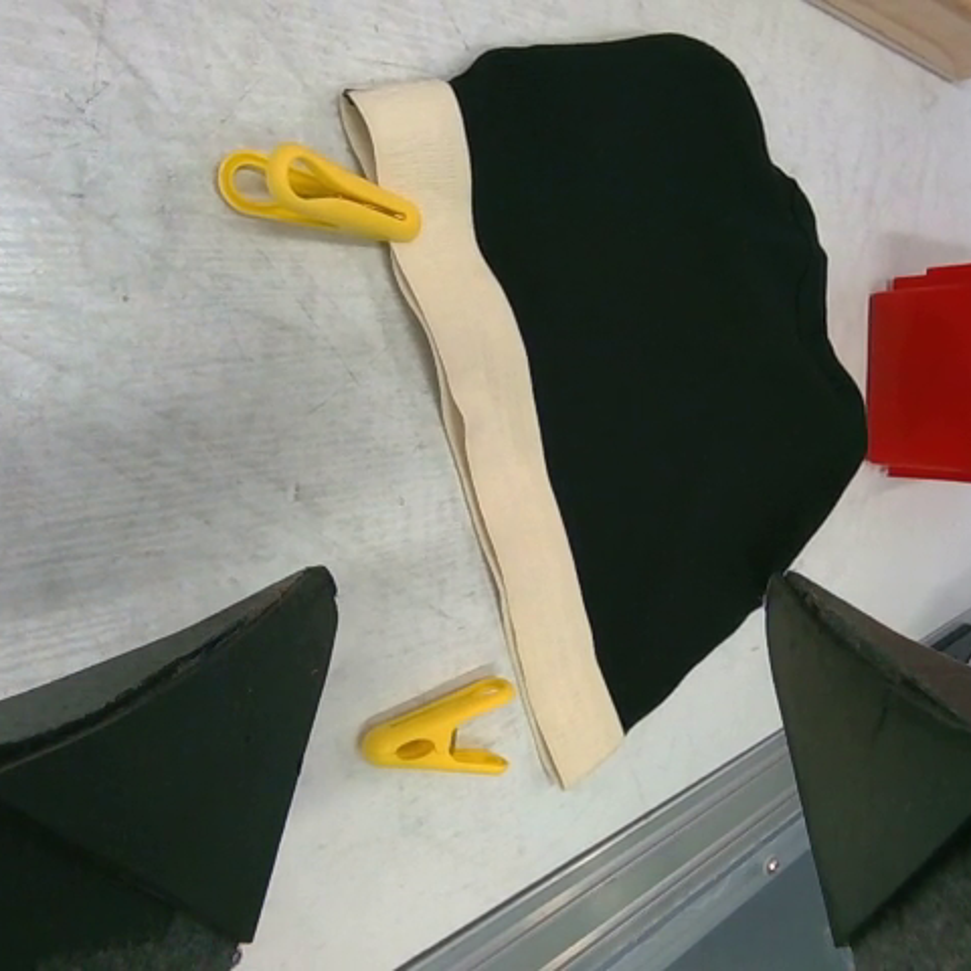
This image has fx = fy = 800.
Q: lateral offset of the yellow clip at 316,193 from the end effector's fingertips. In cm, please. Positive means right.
-7.2

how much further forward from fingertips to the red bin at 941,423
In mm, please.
230

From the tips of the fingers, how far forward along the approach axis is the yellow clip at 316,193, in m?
0.126

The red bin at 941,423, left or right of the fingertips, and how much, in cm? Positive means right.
20.2

